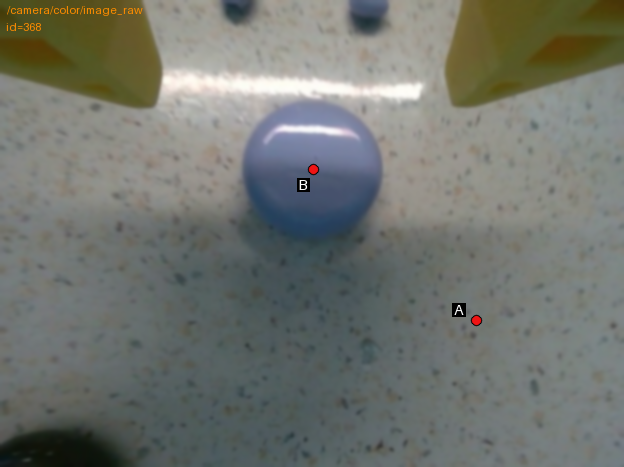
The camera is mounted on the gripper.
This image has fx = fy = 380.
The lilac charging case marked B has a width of 0.048 m.
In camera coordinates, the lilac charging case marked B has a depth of 0.128 m.
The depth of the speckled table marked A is 0.143 m.
